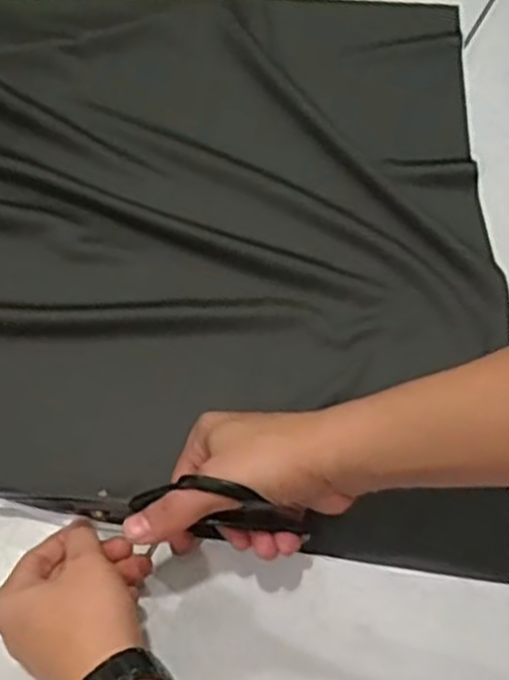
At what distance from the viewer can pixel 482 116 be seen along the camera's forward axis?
617 mm

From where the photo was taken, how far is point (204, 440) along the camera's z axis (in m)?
0.430

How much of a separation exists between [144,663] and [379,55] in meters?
0.509

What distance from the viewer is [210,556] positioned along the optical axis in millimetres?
473

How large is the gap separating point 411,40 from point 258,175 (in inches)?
7.79

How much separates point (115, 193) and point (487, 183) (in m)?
0.282

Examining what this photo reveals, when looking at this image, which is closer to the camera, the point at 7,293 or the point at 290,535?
the point at 290,535

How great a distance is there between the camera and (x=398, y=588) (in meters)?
0.475

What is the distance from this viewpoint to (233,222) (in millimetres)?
559

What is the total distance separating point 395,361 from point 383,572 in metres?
0.141

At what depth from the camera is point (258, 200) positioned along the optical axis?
22.35 inches

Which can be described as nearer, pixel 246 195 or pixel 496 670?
pixel 496 670

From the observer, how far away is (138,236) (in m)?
0.545

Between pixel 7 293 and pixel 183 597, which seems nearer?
pixel 183 597

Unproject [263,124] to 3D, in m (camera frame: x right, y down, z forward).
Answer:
(0.005, -0.166, 0.584)

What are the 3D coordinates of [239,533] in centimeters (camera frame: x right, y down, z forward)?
(-1.0, 11.3, 43.5)

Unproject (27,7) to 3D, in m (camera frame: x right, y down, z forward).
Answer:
(-0.190, -0.277, 0.609)

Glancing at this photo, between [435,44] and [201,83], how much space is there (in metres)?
0.205

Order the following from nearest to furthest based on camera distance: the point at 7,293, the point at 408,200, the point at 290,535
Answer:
the point at 290,535
the point at 7,293
the point at 408,200

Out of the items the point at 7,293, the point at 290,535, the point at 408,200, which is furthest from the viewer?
the point at 408,200

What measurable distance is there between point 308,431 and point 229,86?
31.9 cm

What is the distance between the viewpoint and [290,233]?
56.0 cm

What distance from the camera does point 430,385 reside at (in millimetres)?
383
